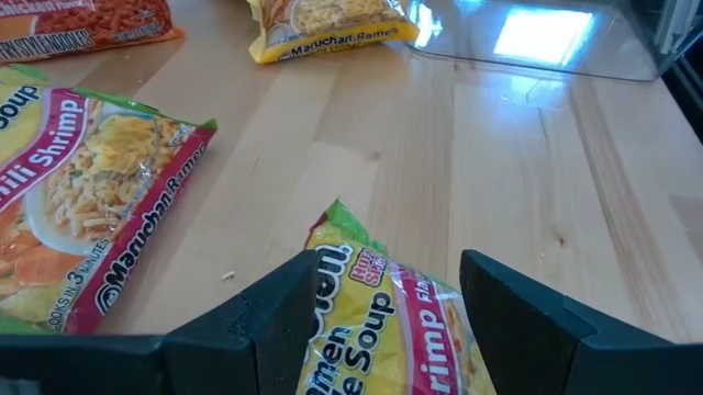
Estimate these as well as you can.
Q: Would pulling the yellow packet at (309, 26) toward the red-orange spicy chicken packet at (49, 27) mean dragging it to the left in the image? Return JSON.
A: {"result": "yes"}
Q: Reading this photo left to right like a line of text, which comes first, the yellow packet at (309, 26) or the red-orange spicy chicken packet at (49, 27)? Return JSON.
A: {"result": "the red-orange spicy chicken packet"}
